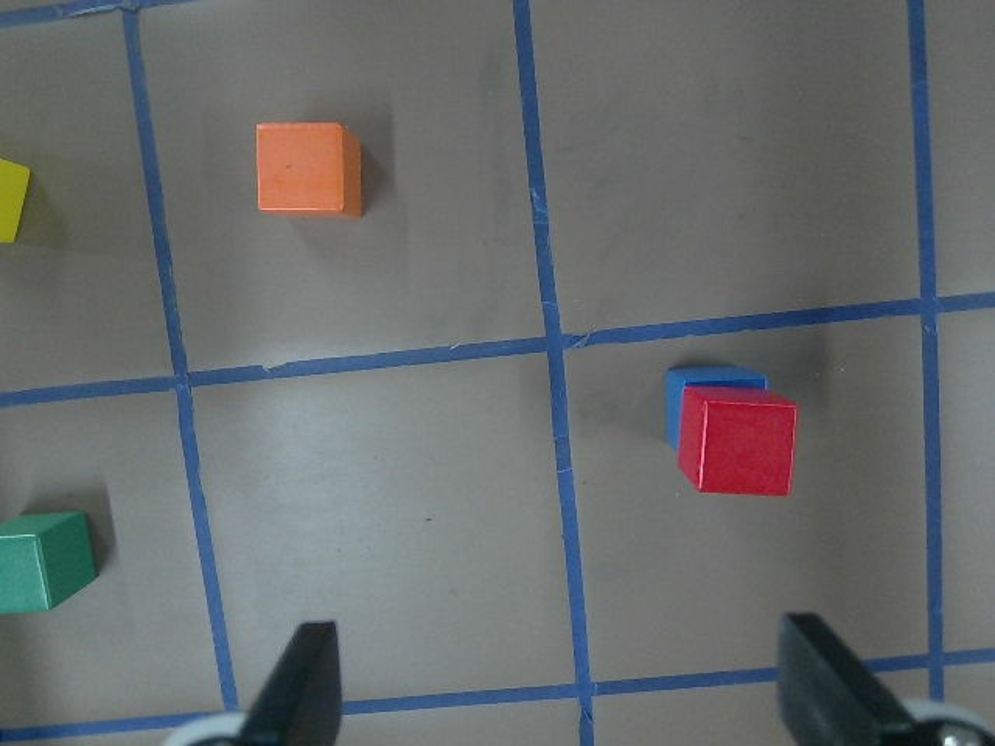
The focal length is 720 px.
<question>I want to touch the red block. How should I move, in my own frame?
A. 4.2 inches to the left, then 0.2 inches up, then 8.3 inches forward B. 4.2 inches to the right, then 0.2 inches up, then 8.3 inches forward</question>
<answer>B.</answer>
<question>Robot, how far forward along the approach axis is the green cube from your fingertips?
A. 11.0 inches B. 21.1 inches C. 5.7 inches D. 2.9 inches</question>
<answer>A.</answer>
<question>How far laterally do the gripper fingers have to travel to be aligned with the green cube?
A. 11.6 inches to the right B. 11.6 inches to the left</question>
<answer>B.</answer>
